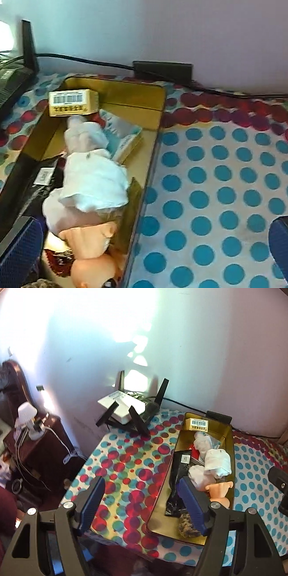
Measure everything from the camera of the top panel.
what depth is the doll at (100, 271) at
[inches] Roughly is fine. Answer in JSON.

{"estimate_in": 8}

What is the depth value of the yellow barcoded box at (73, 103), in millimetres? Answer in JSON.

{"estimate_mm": 307}

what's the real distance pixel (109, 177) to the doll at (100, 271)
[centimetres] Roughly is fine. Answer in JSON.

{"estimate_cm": 9}

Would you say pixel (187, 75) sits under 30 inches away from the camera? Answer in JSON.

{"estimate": true}

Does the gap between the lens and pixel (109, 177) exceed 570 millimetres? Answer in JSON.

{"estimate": false}

